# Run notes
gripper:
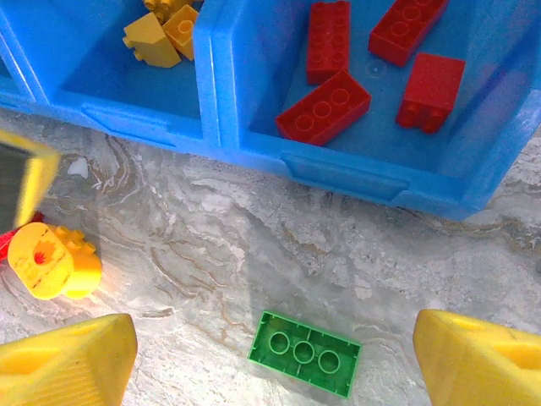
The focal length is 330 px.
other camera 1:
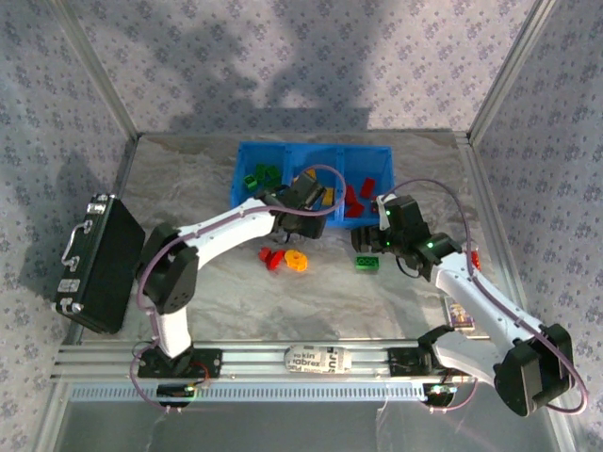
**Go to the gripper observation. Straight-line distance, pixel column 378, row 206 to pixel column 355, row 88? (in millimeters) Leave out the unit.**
87

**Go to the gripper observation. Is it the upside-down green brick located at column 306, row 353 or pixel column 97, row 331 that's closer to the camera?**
pixel column 97, row 331

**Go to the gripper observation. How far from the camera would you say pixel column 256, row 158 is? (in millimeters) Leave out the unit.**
208

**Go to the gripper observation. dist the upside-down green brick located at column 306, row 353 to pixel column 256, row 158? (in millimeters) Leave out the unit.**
126

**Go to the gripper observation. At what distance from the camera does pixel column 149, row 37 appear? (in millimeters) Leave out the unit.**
271

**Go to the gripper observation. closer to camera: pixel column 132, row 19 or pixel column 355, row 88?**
pixel column 355, row 88

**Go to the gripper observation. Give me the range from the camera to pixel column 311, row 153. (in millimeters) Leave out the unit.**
195

